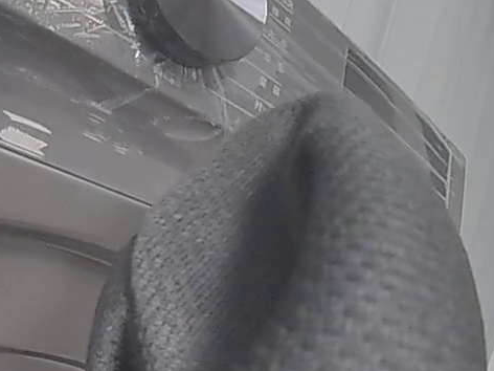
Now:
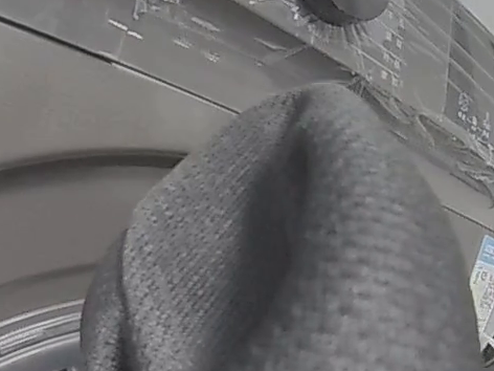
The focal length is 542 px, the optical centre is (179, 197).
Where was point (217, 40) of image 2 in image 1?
[33, 80]
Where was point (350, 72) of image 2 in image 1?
[209, 123]
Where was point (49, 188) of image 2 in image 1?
out of view
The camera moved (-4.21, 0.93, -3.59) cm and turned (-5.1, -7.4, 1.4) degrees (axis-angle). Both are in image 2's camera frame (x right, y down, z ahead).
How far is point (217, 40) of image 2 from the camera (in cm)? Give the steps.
Same point in image 1: (33, 80)
Lens distortion: small
With the camera's turn undone = (33, 80) rotated by (5.1, 7.4, -1.4) degrees = (100, 35)
Shift in x = 100 - 217 = -117 px
Pixels from centre = 100 - 179 = -79 px
Depth = (focal length * move right - pixels from centre * move ahead) / shift = (542 * (-4.21) - (-79) * (-3.59)) / (-117) = (-2281.82 - 283.61) / (-117) = -2565.43 / (-117) = 21.9 cm
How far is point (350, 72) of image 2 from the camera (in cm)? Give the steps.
Same point in image 1: (209, 123)
Lens distortion: too large to triangulate
Estimated depth ≈ 24.6 cm
